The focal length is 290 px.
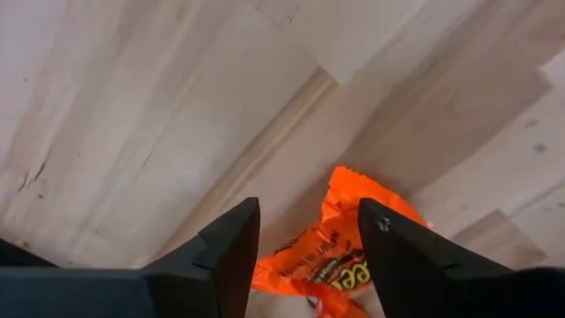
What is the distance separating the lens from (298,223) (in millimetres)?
135

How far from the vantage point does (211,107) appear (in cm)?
11.0

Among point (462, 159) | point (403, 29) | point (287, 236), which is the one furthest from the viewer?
point (287, 236)

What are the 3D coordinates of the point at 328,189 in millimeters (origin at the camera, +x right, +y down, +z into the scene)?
(20, 13, 125)

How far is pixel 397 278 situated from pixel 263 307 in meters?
0.11

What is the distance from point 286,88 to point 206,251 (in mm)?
63

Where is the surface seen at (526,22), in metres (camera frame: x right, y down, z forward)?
(0.077, -0.043, 0.091)

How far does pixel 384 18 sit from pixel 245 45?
0.05 metres

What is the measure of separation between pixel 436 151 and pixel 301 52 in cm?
6.5

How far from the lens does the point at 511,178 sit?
0.386 feet

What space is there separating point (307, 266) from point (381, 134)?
6.3 cm

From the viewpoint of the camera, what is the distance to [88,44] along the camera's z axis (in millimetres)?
101

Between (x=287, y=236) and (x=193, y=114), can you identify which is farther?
(x=287, y=236)

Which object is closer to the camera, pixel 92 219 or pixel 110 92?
pixel 110 92

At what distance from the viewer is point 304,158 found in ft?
0.39

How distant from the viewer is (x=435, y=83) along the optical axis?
3.98 inches

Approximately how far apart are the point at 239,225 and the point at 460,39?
0.09 metres

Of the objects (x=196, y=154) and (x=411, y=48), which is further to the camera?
(x=196, y=154)

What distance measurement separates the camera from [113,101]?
110mm

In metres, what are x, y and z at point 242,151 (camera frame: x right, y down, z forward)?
(-0.016, -0.003, 0.118)

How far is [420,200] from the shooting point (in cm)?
12.5

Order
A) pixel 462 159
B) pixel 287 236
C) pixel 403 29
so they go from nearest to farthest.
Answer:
1. pixel 403 29
2. pixel 462 159
3. pixel 287 236

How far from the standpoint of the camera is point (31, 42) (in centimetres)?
10.1
